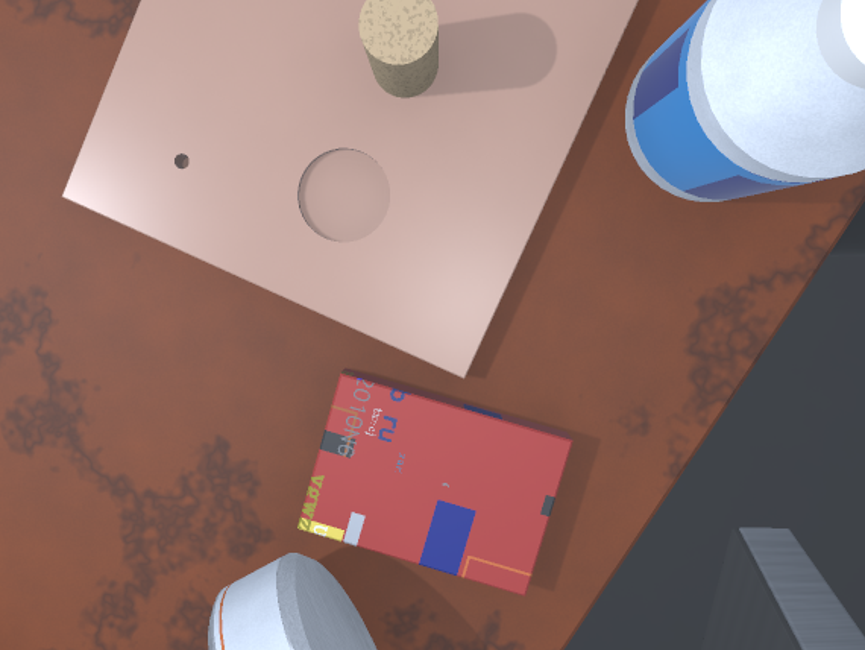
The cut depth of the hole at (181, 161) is 12 mm.
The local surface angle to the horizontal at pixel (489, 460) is 0°.
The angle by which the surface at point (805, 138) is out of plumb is 34°.
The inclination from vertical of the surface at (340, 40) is 90°.
